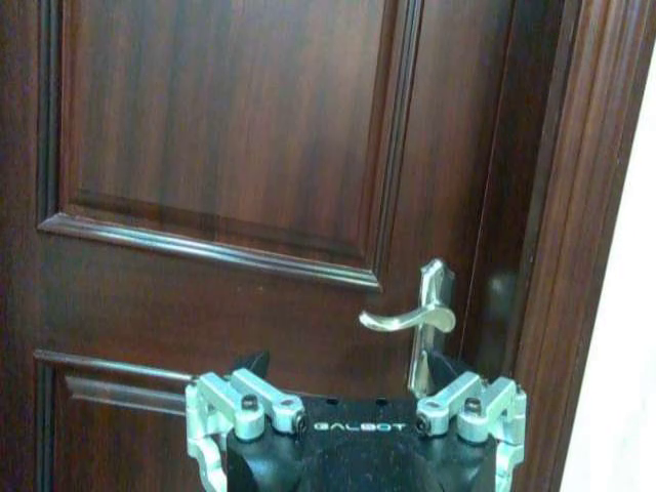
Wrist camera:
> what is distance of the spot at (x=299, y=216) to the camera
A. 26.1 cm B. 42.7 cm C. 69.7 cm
B.
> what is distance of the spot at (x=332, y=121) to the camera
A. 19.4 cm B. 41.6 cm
B.
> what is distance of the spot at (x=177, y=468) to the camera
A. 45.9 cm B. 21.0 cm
A.
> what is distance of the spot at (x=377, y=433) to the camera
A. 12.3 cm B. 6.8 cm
A.
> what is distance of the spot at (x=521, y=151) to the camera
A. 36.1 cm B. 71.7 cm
A.
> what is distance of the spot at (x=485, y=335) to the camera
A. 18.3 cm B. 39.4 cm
B.
